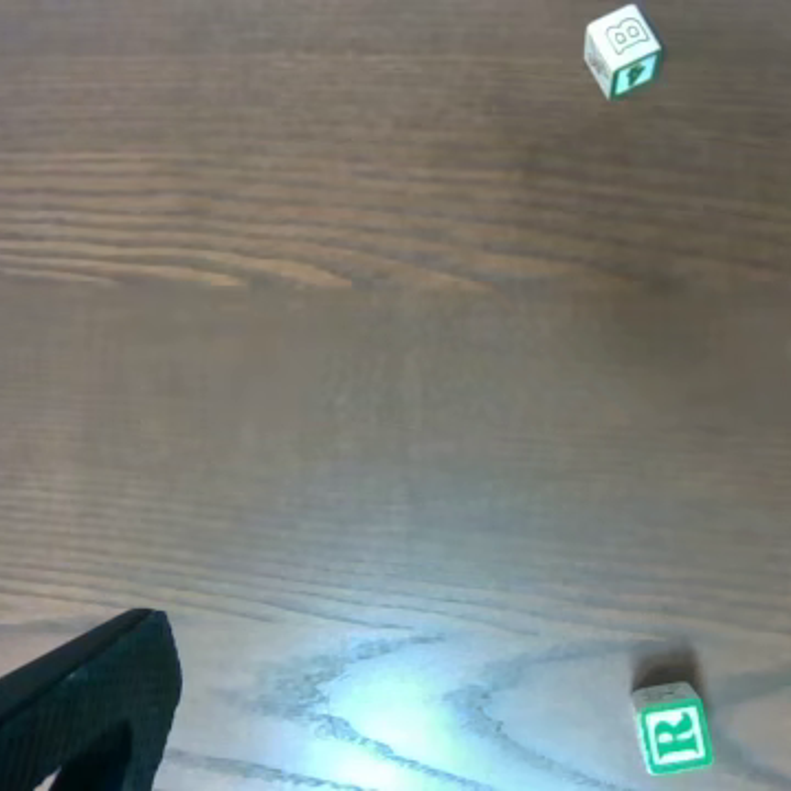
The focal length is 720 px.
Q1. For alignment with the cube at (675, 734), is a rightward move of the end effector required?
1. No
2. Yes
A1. 2. Yes

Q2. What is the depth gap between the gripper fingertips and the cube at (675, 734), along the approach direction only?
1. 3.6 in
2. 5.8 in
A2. 2. 5.8 in

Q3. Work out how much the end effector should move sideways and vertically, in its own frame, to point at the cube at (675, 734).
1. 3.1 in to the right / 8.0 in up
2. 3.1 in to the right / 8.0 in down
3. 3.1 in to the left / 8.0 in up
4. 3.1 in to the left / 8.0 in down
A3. 2. 3.1 in to the right / 8.0 in down

